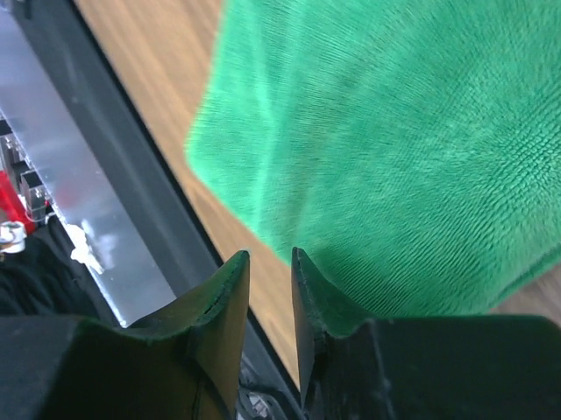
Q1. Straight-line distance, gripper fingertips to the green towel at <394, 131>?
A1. Something like 2.8 inches.

